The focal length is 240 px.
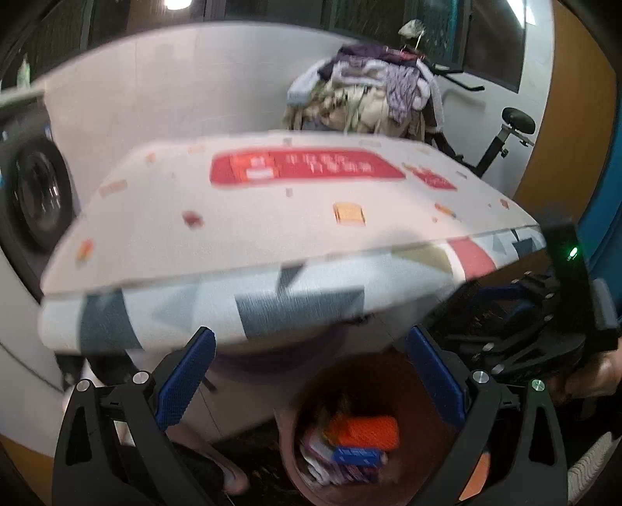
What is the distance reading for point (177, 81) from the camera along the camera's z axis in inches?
29.88

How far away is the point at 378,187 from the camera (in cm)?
38.5

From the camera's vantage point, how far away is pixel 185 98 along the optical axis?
2.758 feet

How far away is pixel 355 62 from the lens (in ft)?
2.543

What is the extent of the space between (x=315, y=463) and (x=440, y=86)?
78.82 inches

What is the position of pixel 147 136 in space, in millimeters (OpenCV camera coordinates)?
(-784, -593, 848)

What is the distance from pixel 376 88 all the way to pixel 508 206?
74.6 cm

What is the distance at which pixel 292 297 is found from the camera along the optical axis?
21.1 centimetres

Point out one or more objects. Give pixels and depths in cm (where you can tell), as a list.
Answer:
- exercise bike (501, 136)
- brown round trash bin (296, 448)
- blue packet (355, 455): 29.6 cm
- table (272, 218): 28.8 cm
- washing machine (35, 195)

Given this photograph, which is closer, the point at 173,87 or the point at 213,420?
the point at 213,420

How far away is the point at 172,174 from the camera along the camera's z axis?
36.9 centimetres

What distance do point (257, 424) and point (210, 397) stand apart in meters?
0.146

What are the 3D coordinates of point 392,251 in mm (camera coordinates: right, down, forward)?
(96, -9, 265)

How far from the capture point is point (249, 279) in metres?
0.217

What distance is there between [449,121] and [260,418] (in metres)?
1.877

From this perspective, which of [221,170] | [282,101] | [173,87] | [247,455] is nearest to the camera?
[221,170]

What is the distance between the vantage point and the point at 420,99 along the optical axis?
794 mm

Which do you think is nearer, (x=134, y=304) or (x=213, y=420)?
(x=134, y=304)
